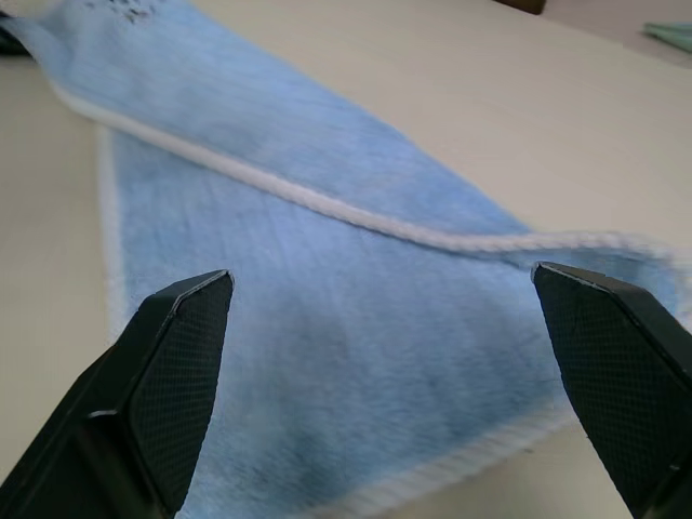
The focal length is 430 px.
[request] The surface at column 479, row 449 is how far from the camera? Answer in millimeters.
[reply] 131 millimeters.
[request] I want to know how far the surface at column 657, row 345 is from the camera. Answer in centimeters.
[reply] 6.3 centimeters.
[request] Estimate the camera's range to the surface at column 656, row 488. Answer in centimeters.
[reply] 6.2 centimeters.
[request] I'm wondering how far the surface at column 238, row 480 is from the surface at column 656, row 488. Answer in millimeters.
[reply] 101 millimeters.
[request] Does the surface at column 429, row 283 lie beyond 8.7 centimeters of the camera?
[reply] Yep.
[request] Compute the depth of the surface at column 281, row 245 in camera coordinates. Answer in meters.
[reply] 0.189 meters.
